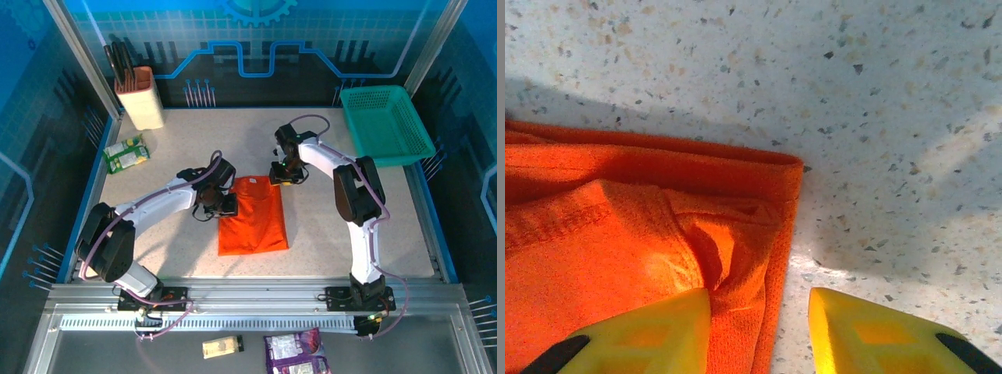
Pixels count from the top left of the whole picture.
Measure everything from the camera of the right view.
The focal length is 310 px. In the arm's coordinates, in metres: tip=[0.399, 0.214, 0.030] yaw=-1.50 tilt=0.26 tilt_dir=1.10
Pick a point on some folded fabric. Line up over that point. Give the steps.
Folded fabric: at (621, 226)
Where the gripper would land: (763, 290)
Offset right in the image ≈ -0.049 m
Offset up in the image ≈ 0.018 m
Image right, in the arm's axes = (cos(yaw), sin(yaw)) = (cos(-1.50), sin(-1.50)) = (0.071, -0.997)
Image up, in the arm's axes = (-sin(yaw), cos(yaw)) = (0.997, 0.071)
Move = offset right × image right + offset up × image up = -0.049 × (0.071, -0.997) + 0.018 × (0.997, 0.071) = (0.014, 0.050) m
New position = tip + move = (0.399, 0.214) + (0.014, 0.050) = (0.413, 0.264) m
Distance to move = √(0.014² + 0.050²) = 0.052 m
Lined up to begin with (within 0.02 m)? 0.052 ≥ 0.02, so no
